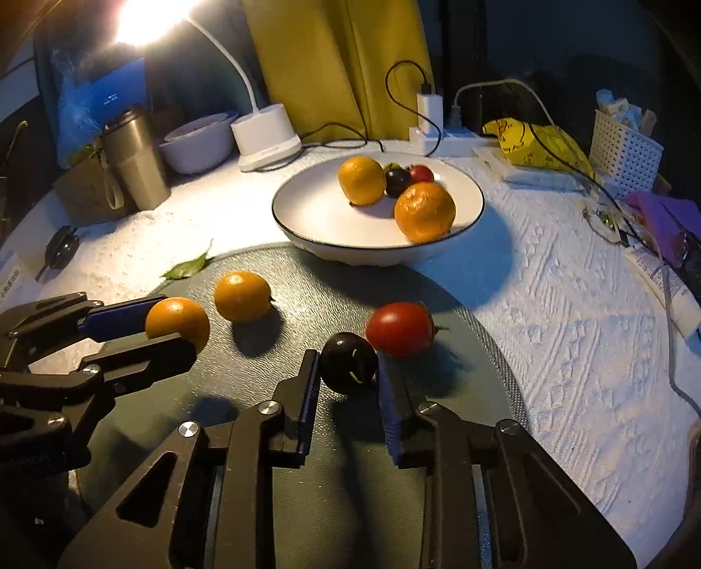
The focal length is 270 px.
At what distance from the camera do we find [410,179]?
0.748 feet

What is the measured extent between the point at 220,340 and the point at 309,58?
389 millimetres

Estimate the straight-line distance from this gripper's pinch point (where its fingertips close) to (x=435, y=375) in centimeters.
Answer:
4.6

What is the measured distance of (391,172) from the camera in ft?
0.75

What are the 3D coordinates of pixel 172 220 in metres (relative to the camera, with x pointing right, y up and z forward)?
(-0.225, 0.085, 0.289)

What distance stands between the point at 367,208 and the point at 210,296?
0.501 feet

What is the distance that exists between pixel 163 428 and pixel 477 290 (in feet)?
0.73

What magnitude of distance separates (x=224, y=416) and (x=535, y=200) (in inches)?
13.27

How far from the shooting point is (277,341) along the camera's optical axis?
0.16 m

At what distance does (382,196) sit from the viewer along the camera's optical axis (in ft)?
0.80

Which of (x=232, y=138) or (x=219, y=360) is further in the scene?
(x=232, y=138)

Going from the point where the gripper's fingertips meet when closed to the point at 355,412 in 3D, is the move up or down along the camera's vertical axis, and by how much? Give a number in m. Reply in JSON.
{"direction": "down", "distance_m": 0.026}

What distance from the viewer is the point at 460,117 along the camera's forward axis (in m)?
0.32

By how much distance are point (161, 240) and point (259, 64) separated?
321 millimetres

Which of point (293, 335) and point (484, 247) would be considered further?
point (484, 247)

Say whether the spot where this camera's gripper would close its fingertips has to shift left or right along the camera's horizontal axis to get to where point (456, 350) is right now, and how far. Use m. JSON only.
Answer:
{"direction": "right", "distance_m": 0.059}

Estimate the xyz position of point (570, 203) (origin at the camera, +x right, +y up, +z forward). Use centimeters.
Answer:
(26.0, 9.7, 22.4)

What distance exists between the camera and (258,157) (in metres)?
0.36

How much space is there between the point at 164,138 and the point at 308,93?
258mm

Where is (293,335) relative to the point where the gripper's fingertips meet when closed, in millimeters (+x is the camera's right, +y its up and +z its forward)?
(-33, 7, 30)

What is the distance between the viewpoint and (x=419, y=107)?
1.041 ft

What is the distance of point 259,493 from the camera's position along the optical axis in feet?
0.15

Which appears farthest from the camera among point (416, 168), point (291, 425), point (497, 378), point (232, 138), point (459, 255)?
point (232, 138)

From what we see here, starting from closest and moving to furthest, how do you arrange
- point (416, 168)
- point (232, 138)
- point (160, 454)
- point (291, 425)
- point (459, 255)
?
point (160, 454) < point (291, 425) < point (459, 255) < point (416, 168) < point (232, 138)

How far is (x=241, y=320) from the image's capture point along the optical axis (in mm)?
155

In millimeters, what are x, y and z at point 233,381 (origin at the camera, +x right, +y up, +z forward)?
(-66, -55, 141)
